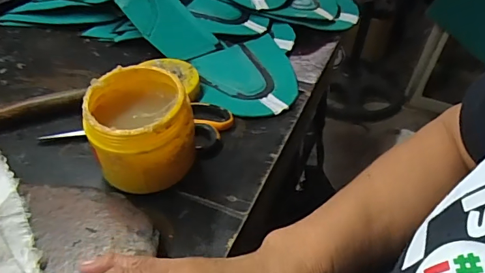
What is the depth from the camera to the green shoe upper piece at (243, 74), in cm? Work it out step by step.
Edge pixels: (200, 99), (293, 68)
Real size parallel to the image plane ≈ 13.1 cm
Apparent size = √((293 − 200)² + (99 − 68)²) = 98 px
Focal length ≈ 420 px
Distance = focal length × real size ÷ apparent size = 420 × 13.1 ÷ 98 = 56.1 cm
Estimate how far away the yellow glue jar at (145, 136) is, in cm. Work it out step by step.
Edge pixels: (139, 64), (138, 194)
Real size parallel to the image plane ≈ 12.0 cm
Apparent size = √((139 − 138)² + (194 − 64)²) = 130 px
Distance = focal length × real size ÷ apparent size = 420 × 12.0 ÷ 130 = 38.8 cm
